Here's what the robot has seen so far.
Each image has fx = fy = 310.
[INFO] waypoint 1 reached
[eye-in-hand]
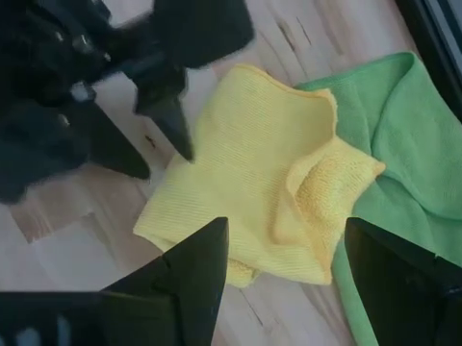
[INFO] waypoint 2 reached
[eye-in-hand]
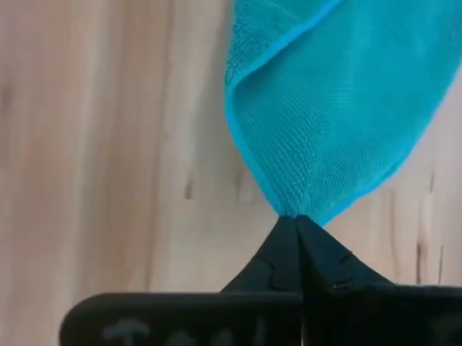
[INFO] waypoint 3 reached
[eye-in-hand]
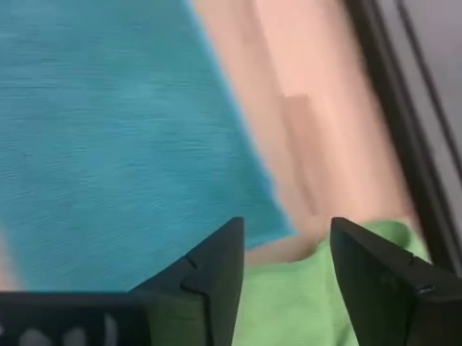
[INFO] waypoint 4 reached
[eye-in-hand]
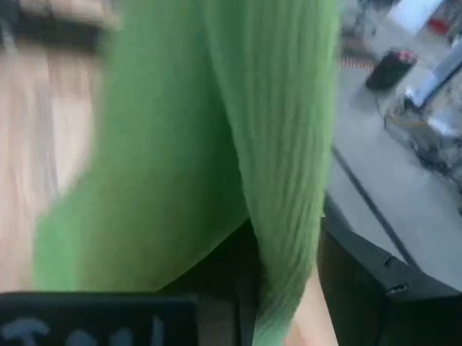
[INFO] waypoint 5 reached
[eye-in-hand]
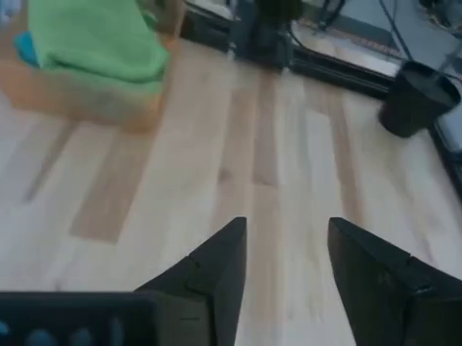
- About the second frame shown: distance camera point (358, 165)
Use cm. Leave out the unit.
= 16.7
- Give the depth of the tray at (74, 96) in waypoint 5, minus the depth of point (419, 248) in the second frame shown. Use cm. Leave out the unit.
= 16.9
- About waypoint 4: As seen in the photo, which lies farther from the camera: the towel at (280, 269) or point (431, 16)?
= point (431, 16)
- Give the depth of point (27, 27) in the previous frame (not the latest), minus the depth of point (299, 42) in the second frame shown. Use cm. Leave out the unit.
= 28.5
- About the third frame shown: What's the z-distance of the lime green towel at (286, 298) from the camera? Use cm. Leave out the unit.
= 17.9
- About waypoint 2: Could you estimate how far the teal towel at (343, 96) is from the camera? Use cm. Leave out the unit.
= 17.1
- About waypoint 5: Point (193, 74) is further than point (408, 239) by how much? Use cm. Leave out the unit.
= 10.5
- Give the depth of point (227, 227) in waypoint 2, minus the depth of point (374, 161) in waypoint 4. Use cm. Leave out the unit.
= -210.8
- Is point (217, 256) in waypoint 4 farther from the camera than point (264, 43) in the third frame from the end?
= No.
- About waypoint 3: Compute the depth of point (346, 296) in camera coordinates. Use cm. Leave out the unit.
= 8.8
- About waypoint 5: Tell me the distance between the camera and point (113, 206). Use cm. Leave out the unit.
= 34.0
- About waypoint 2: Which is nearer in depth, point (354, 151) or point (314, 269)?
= point (314, 269)
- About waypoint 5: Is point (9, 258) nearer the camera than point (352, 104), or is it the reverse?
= point (9, 258)
